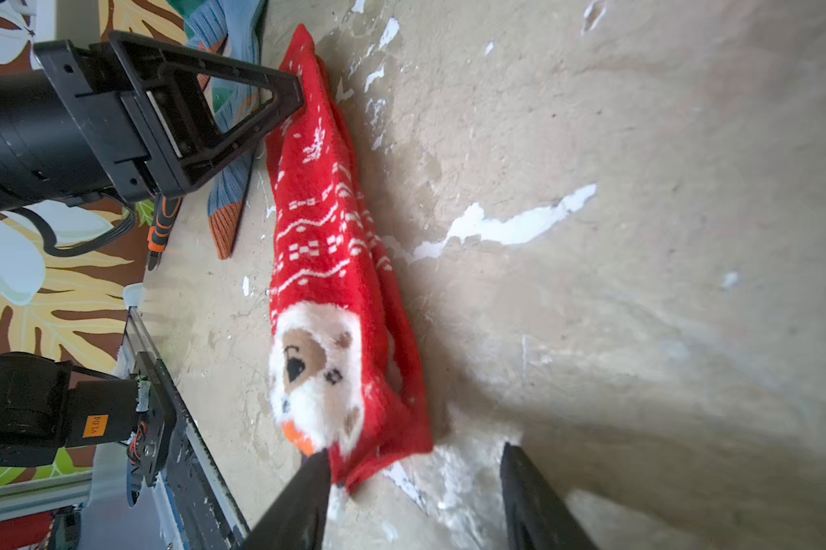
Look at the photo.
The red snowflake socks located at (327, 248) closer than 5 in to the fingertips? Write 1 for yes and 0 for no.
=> 1
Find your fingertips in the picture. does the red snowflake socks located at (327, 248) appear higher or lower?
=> higher
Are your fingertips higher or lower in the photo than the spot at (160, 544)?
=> higher
